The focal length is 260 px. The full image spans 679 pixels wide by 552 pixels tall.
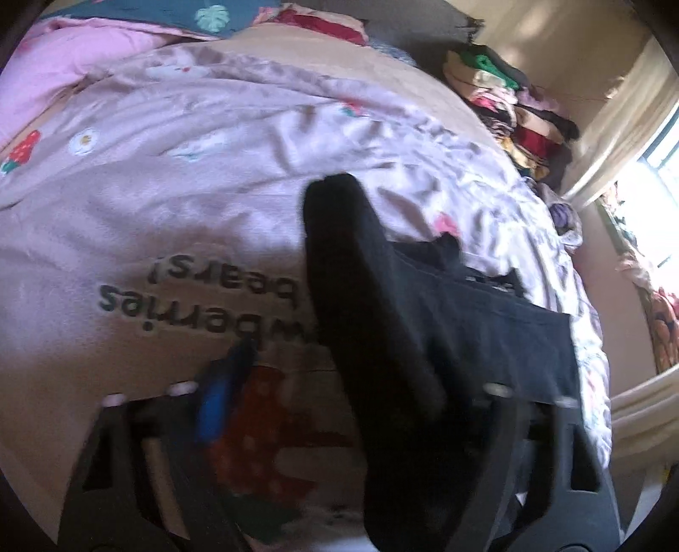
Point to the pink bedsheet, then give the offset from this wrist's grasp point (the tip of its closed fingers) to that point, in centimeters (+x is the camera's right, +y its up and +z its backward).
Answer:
(169, 221), offset (-11.9, 6.9, -2.3)

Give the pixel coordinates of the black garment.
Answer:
(373,306)

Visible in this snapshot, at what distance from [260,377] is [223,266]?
0.07 metres

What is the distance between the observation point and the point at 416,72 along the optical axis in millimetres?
1030

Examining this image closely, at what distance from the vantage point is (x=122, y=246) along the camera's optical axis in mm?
131

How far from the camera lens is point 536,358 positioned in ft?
0.73

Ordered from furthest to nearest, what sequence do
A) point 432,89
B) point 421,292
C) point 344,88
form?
point 432,89 → point 344,88 → point 421,292

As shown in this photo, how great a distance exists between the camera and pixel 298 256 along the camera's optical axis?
189 millimetres

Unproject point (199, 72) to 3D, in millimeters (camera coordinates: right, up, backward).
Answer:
(-196, 279, -249)

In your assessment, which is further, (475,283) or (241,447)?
(475,283)

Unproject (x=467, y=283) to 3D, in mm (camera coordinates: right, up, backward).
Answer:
(118, -11, -221)

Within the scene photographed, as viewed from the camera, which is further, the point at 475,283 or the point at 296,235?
the point at 475,283

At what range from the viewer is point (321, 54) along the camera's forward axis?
0.60m

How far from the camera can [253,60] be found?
12.10 inches

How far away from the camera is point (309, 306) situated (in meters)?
0.17

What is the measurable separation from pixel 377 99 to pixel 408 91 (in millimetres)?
459

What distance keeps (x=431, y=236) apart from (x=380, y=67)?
901mm

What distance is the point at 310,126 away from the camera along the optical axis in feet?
0.92

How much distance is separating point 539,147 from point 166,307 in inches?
76.06
